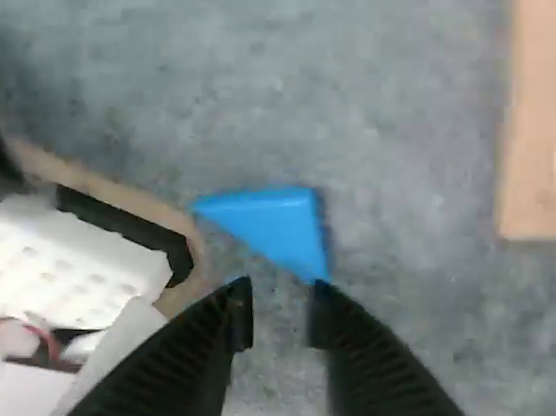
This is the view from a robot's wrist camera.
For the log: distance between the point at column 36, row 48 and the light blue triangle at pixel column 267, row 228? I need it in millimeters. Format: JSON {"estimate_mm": 78}
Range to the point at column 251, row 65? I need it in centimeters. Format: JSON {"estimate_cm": 11.6}
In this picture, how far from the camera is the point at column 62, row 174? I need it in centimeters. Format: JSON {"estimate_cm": 14.3}
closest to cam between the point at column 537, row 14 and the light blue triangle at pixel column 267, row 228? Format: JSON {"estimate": "point at column 537, row 14"}
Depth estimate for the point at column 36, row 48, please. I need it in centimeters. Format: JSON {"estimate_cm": 12.4}
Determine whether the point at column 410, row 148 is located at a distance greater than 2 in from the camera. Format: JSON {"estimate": true}
